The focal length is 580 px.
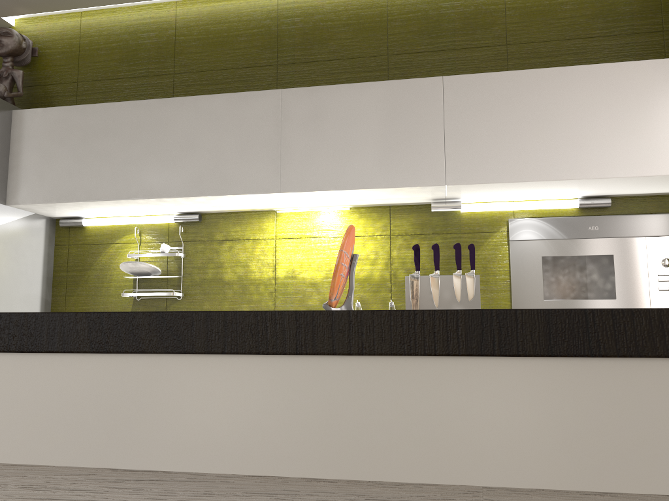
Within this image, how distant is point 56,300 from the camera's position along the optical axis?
9.16 feet

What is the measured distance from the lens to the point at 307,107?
2317mm

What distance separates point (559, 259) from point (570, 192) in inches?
11.1

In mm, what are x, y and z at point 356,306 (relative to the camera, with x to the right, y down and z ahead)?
(90, 233, 2391)

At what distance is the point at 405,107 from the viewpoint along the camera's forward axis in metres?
2.24

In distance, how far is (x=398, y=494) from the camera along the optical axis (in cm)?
85

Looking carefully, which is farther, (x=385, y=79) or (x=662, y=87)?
(x=385, y=79)

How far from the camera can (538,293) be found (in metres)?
2.37

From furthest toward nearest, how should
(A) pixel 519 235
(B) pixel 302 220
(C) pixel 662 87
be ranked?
(B) pixel 302 220
(A) pixel 519 235
(C) pixel 662 87

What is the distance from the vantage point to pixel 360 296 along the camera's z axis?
8.27 feet

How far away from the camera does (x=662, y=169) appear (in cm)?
204

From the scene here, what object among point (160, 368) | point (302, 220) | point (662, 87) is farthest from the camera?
point (302, 220)

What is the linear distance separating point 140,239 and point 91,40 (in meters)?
1.07

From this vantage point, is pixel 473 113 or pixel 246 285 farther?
pixel 246 285

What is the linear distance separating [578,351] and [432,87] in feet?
5.79

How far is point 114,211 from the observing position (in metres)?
2.65

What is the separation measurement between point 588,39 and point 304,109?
1259 millimetres

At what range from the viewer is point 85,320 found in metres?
0.75

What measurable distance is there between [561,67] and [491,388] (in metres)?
1.84

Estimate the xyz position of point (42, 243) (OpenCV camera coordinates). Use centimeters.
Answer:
(-138, -3, 275)

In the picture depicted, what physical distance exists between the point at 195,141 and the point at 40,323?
1.73 meters

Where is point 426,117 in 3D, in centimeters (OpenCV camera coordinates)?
(35, -51, 222)

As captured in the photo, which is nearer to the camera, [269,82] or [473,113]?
[473,113]
